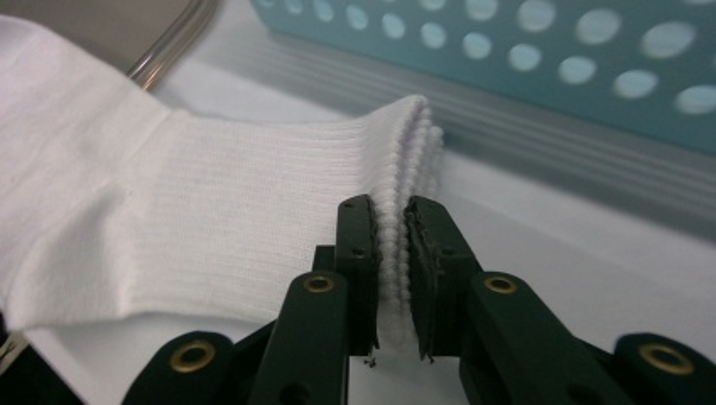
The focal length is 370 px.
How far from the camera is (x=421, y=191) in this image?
104 mm

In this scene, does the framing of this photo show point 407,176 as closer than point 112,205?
Yes

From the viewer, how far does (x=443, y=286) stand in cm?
7.3

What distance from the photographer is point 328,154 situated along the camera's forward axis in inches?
4.55

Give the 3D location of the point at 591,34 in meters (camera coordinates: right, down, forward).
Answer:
(0.060, -0.043, 0.093)

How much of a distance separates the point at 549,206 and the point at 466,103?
0.155 ft

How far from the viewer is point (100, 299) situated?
10.4cm

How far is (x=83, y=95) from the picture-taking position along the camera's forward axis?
166 millimetres

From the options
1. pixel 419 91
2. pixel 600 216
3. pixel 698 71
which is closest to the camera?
pixel 698 71

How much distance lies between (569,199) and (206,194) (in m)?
0.114

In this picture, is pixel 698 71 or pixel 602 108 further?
pixel 602 108

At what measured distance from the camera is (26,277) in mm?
102

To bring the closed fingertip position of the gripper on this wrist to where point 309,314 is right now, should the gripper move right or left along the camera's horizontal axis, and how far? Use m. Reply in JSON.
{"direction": "left", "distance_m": 0.017}

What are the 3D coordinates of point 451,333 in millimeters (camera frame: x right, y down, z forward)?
(20, 27, 75)

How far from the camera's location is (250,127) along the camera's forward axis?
0.425 feet

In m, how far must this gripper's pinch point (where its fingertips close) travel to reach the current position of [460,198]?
0.028

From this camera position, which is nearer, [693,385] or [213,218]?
[693,385]

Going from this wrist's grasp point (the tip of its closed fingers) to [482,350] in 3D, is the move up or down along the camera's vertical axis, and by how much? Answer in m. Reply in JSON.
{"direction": "down", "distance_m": 0.018}

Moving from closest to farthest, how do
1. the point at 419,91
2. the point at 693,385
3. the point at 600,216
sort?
the point at 693,385 < the point at 600,216 < the point at 419,91

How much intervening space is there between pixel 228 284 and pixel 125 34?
16.7 cm

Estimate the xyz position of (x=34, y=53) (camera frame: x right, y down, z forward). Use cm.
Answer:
(-15.6, -7.3, 17.7)

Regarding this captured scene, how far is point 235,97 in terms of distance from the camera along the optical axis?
15.8 centimetres

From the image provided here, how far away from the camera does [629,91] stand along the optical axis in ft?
0.335

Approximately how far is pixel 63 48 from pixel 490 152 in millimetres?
205

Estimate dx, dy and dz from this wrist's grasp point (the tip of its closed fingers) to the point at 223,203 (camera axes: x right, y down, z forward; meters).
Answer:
(-0.050, -0.008, 0.002)

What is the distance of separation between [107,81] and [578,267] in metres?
0.201

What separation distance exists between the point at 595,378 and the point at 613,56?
0.279 feet
